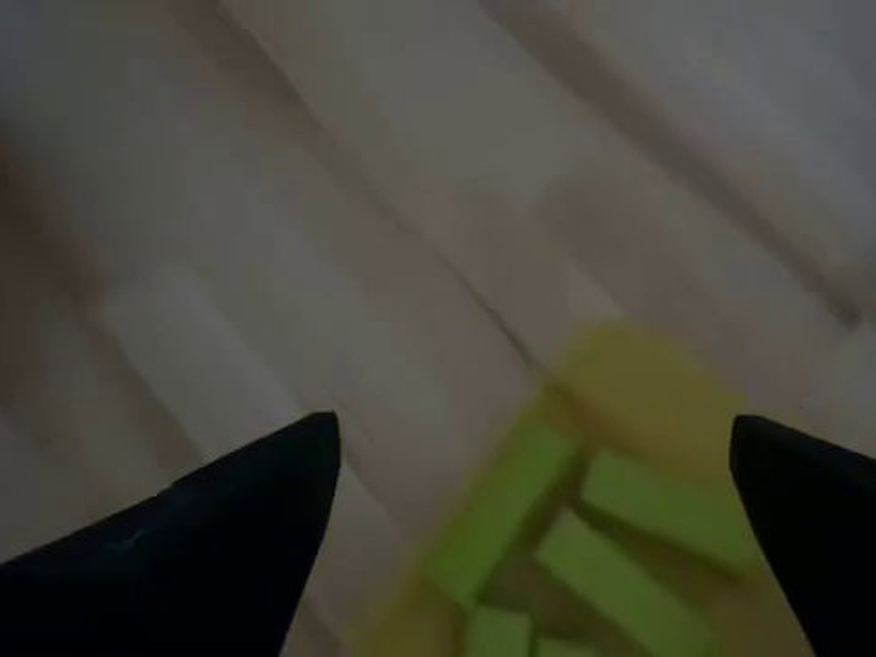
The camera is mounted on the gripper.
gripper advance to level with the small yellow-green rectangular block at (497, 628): 8 cm
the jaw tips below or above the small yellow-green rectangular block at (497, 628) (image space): above
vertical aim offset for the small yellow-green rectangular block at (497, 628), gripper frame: down by 13 cm
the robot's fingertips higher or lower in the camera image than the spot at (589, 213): lower
